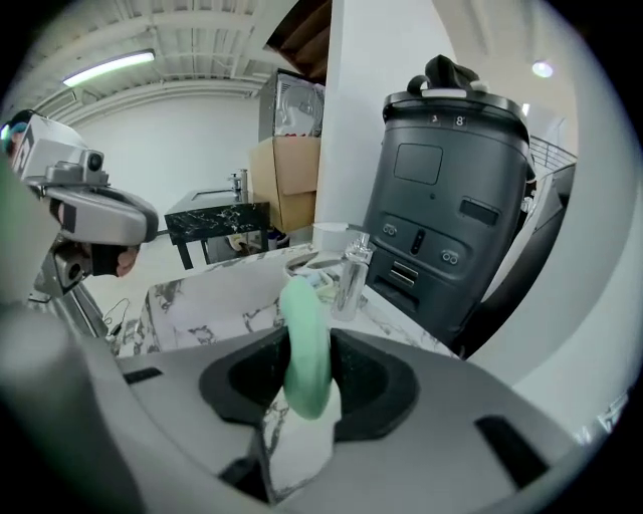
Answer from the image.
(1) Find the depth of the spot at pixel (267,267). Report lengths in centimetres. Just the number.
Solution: 37.2
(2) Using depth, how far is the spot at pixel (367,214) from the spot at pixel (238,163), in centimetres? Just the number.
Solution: 208.7
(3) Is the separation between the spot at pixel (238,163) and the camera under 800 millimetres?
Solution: No
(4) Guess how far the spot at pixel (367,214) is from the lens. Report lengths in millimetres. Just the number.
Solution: 641
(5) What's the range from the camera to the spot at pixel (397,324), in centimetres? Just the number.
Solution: 23.1
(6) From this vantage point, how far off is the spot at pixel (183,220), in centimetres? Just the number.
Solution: 53.5
